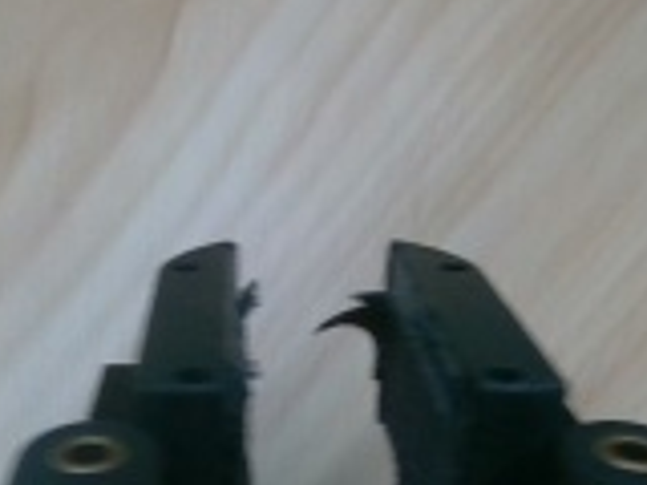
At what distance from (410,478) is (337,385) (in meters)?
0.045

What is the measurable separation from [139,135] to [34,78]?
0.088 ft

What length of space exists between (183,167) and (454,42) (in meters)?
0.060

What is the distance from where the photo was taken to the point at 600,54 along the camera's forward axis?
0.178 metres

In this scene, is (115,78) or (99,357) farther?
(115,78)

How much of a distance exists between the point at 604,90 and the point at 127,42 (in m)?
0.093

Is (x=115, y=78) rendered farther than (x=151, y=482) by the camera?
Yes

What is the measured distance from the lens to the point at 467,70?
0.176 metres

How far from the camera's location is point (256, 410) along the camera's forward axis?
0.442 feet

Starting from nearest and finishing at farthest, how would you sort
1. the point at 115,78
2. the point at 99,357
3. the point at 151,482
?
the point at 151,482 < the point at 99,357 < the point at 115,78

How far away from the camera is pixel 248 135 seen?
0.544 feet

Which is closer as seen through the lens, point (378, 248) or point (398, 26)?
point (378, 248)

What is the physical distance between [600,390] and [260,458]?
0.054 metres

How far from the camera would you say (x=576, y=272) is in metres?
0.151

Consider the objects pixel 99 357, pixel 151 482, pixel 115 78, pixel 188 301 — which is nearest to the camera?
pixel 151 482

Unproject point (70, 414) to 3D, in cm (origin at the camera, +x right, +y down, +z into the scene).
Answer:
(-4.0, 2.7, 13.4)

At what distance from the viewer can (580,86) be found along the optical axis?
6.85 inches

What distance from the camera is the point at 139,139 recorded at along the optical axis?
16.5 cm

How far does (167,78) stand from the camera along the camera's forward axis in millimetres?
174

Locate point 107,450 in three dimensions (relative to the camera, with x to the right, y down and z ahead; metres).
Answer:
(-0.019, 0.019, 0.076)

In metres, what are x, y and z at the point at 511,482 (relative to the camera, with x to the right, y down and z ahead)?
(0.017, 0.022, 0.081)

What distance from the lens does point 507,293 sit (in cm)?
14.8
